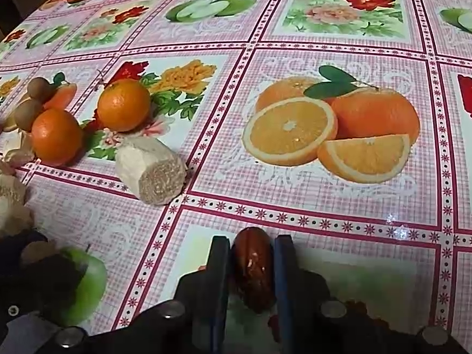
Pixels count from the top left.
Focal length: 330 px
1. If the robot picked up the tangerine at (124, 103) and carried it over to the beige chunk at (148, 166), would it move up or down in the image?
down
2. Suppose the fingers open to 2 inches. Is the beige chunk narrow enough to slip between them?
yes
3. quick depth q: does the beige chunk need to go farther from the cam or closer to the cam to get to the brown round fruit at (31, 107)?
farther
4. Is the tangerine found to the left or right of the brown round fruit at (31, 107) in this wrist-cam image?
right
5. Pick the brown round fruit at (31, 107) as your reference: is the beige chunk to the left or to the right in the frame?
right
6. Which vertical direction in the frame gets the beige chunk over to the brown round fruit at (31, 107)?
up
